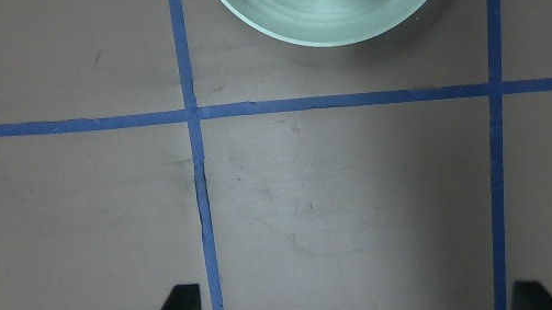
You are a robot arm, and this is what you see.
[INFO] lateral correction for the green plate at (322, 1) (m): left: 0.006
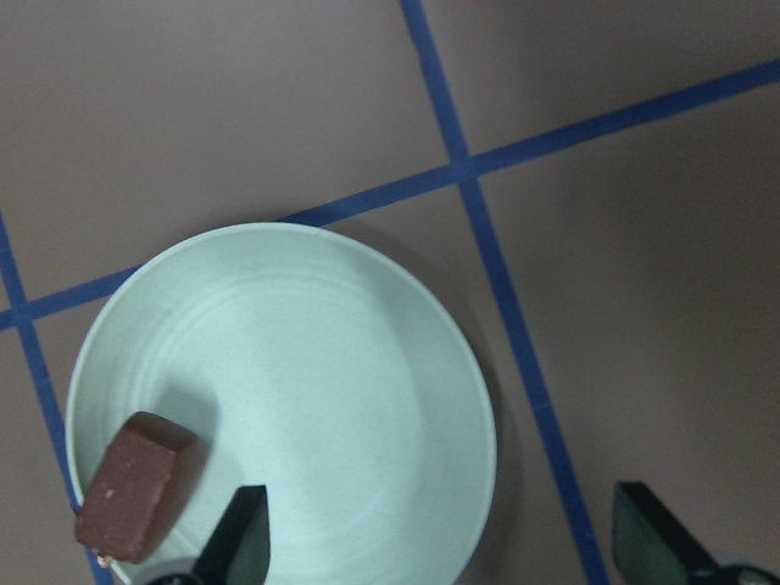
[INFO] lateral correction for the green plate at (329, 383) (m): left: 0.043
